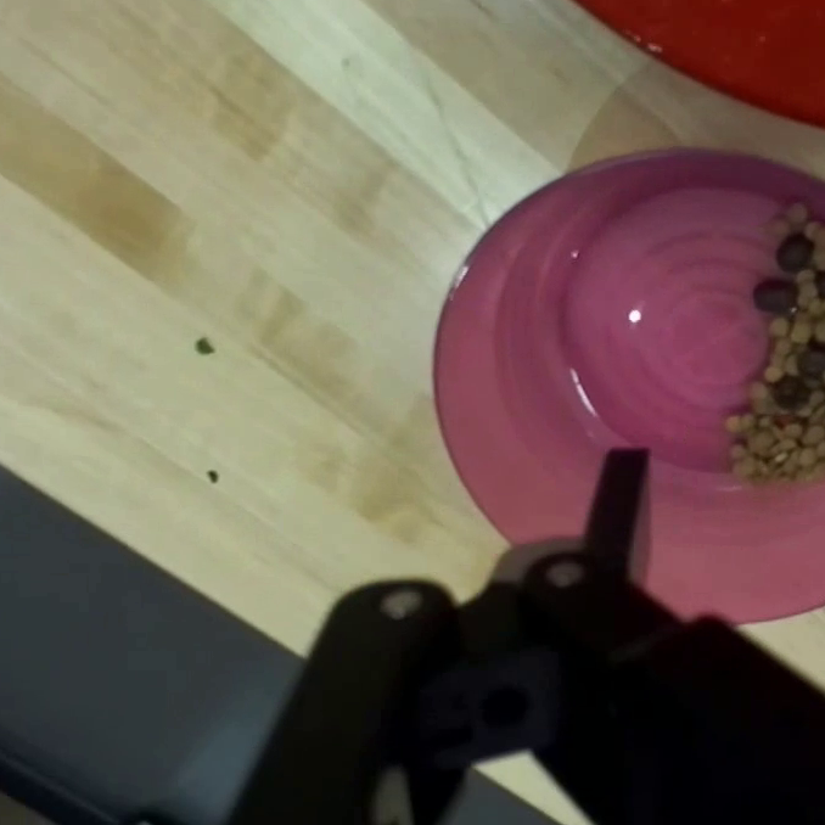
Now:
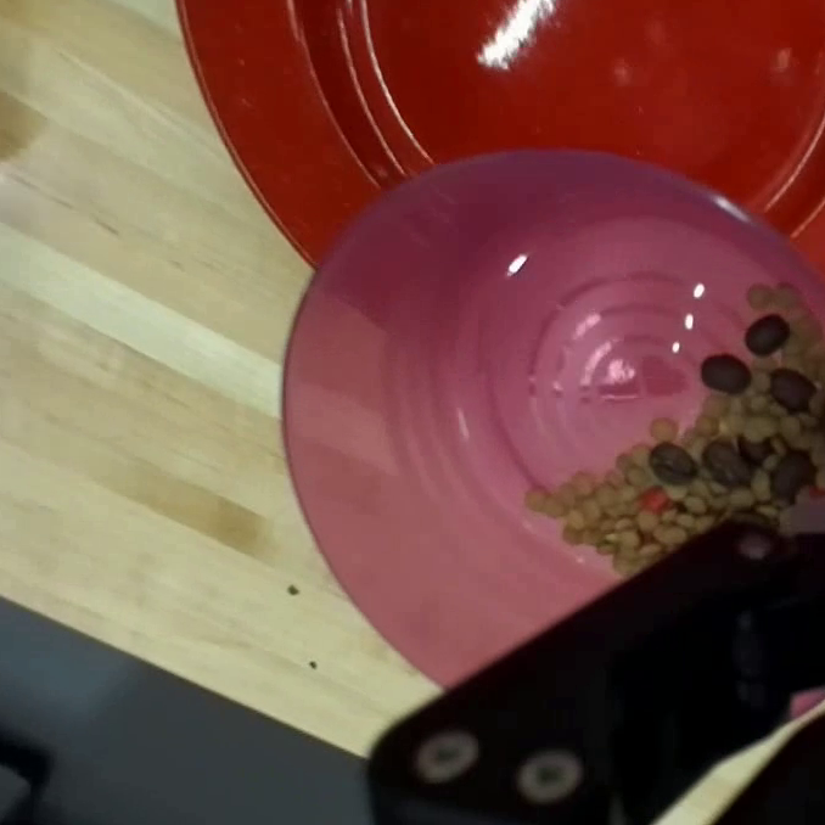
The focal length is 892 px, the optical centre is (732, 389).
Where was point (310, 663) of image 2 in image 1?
[209, 473]
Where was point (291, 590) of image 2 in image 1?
[202, 347]
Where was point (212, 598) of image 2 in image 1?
[64, 335]
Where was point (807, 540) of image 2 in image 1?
on the gripper
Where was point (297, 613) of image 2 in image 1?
[204, 389]
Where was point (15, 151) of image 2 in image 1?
out of view
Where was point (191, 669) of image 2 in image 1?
[9, 449]
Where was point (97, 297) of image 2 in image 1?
out of view
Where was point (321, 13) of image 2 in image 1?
out of view
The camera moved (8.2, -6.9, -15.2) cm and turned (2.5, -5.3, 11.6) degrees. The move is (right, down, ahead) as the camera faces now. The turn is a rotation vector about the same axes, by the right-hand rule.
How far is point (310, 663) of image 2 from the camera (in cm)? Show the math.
In image 1: (209, 473)
Lens distortion: small
Corrected for the turn = (209, 473) rotated by (-2.5, 5.3, -11.6) degrees = (340, 599)
Shift in y = 599 - 663 = -64 px
Pixels from centre = 599 - 389 = 210 px
Depth = (focal length × move down - pixels from centre × move ahead) / shift = (892 × (-6.9) - 210 × (-15.2)) / (-64) = (-6154.8 - (-3192)) / (-64) = -2962.8 / (-64) = 46.3 cm
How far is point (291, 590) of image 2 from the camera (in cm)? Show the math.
In image 1: (202, 347)
Lens distortion: small
Corrected for the turn = (202, 347) rotated by (-2.5, 5.3, -11.6) degrees = (313, 481)
Shift in y = 481 - 590 = -109 px
Pixels from centre = 481 - 389 = 92 px
Depth = (focal length × move down - pixels from centre × move ahead) / shift = (892 × (-6.9) - 92 × (-15.2)) / (-109) = (-6154.8 - (-1398.4)) / (-109) = -4756.4 / (-109) = 43.6 cm
